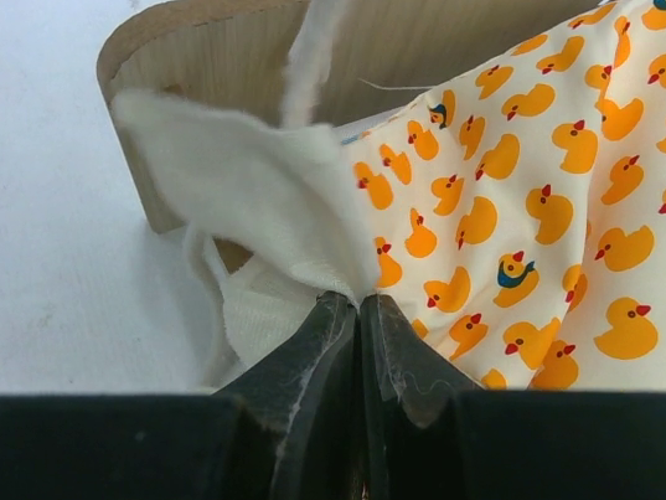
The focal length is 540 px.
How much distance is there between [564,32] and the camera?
17.5 cm

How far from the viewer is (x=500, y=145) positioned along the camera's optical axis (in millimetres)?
164

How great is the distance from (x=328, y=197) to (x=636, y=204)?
8.9 cm

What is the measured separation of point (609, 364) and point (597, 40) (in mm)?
100

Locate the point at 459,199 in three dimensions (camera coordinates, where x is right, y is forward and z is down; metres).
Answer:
(0.041, 0.171, -0.016)

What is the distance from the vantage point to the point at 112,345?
28.1 cm

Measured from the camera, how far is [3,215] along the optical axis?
0.975 ft

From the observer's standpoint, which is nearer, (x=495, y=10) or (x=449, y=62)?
(x=495, y=10)

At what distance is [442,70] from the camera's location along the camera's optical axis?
27.9cm

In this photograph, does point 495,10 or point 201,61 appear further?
point 495,10

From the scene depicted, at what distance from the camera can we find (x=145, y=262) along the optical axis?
300mm

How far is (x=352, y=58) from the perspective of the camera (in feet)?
0.78

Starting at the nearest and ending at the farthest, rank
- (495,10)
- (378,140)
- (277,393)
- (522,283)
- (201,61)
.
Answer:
(277,393) < (522,283) < (378,140) < (201,61) < (495,10)

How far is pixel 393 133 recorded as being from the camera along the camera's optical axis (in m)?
0.18

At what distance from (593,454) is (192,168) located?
0.13 meters

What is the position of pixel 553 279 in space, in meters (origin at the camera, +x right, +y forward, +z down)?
(0.062, 0.146, 0.008)

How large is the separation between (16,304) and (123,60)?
0.534 ft

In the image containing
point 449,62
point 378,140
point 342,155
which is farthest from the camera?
point 449,62

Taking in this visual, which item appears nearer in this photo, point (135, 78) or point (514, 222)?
point (514, 222)

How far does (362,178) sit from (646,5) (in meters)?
0.11

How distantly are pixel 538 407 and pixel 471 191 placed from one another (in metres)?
0.14

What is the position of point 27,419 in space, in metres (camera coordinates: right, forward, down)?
(-0.019, 0.035, 0.011)

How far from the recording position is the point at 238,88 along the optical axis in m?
0.21
